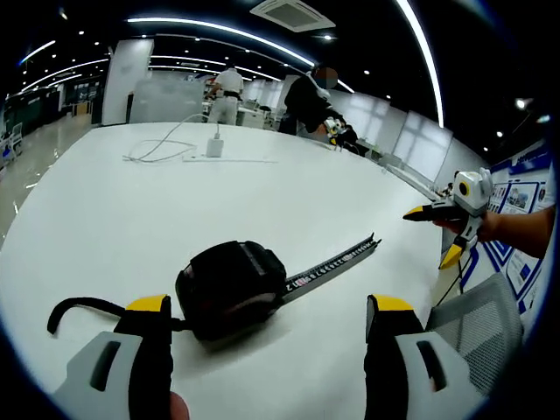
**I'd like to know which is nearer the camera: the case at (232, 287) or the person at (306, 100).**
Looks like the case.

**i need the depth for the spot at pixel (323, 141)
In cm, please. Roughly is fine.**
That's 148 centimetres.

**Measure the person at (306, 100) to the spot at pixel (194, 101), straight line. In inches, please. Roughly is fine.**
approx 33 inches

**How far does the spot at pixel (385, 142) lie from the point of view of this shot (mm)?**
Depth: 4490 millimetres.

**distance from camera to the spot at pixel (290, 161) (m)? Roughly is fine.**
0.65 metres or so.

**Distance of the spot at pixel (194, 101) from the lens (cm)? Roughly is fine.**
87 centimetres from the camera.

